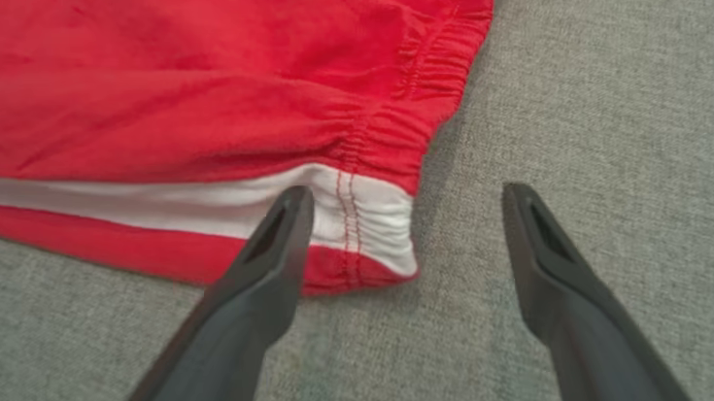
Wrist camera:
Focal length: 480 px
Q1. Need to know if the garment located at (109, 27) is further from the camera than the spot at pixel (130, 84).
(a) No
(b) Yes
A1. b

